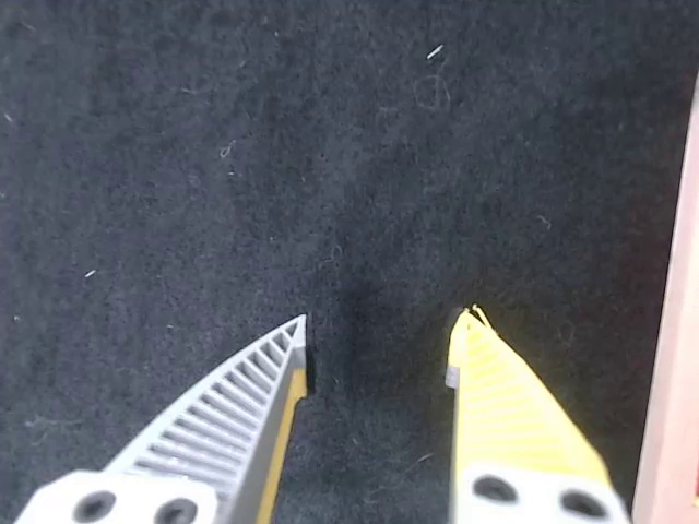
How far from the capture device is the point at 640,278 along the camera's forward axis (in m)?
0.131

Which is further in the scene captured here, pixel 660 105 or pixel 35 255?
pixel 35 255

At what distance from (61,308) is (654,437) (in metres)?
0.170

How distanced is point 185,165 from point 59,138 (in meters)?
0.040

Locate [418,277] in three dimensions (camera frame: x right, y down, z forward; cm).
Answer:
(2.3, 0.6, 13.8)

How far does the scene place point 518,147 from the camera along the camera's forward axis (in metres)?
0.133

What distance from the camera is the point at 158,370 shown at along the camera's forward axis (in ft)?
0.486

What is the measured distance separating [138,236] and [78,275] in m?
0.023

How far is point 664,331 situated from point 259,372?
0.104 metres

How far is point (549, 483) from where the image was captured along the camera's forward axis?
7.2 centimetres

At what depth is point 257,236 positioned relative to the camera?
143 millimetres

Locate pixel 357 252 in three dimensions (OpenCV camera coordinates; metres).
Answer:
(0.006, -0.001, 0.139)

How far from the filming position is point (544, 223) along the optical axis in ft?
0.437

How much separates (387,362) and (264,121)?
0.077m

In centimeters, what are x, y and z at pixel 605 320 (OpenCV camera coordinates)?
(7.1, 1.7, 13.2)

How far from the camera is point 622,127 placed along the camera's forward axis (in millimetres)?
130

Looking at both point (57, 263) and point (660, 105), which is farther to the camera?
point (57, 263)

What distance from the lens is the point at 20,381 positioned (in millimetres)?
154

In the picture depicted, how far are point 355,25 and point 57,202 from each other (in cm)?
10.2

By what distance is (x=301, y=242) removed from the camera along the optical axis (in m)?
0.141
